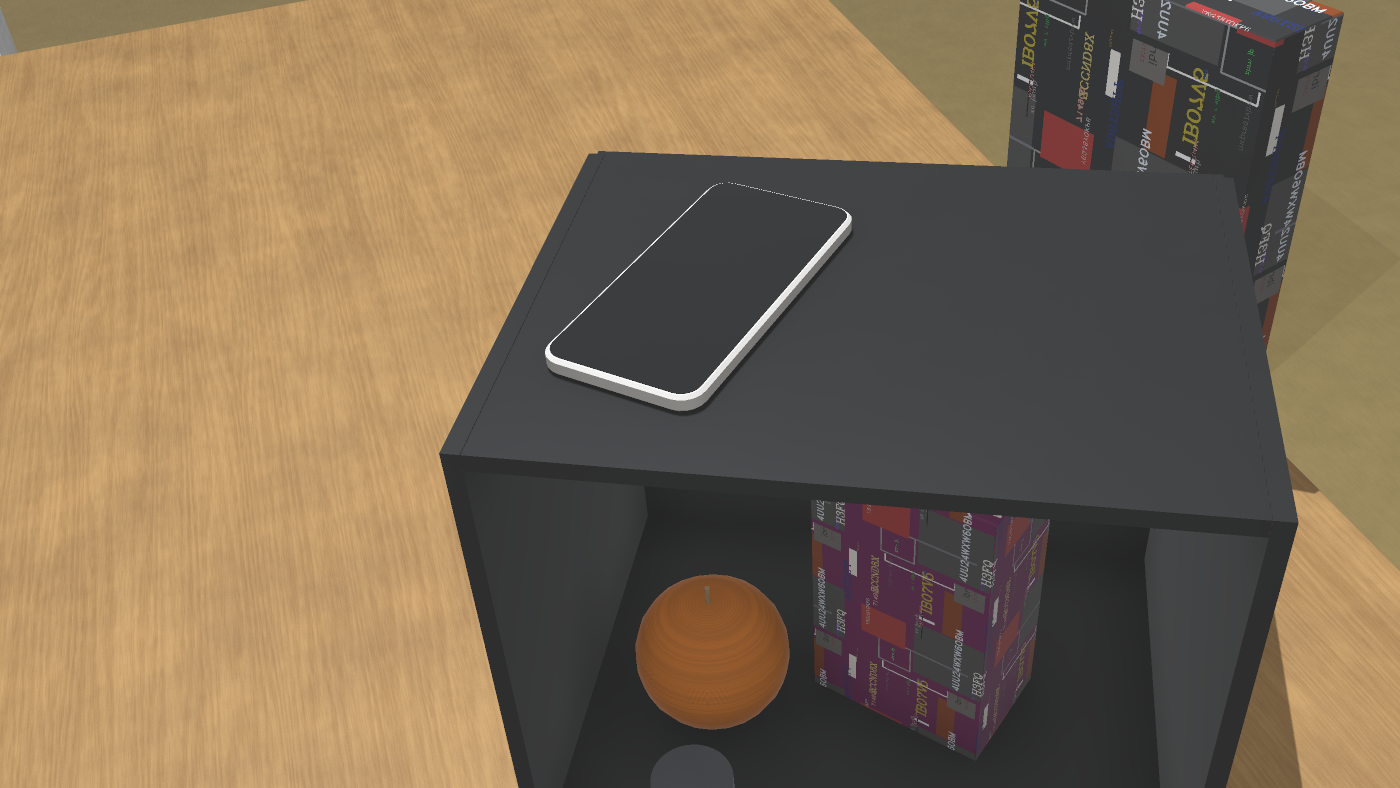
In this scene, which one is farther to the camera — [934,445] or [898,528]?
[898,528]

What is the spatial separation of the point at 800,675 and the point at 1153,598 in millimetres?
191

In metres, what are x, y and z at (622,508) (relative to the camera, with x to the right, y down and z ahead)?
(-0.043, 0.063, 0.788)

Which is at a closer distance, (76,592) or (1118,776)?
(1118,776)

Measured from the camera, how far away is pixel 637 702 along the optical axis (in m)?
0.743

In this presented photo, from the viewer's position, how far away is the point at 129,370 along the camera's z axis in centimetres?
101.7

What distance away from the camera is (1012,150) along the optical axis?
0.887 m

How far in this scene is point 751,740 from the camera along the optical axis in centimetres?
71.9

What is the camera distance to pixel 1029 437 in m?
0.516

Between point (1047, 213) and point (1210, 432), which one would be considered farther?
point (1047, 213)

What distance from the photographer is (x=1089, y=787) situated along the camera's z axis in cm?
68.5

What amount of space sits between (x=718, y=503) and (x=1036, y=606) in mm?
210

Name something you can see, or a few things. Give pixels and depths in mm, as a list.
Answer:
- phone [699, 296]: 585 mm

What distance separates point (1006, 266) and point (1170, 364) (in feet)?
0.289

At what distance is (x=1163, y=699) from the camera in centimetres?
69.1

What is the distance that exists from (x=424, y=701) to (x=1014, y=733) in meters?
0.310

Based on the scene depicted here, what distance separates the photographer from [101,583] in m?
0.849

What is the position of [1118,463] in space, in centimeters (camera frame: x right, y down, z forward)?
(14.8, 2.5, 50.3)
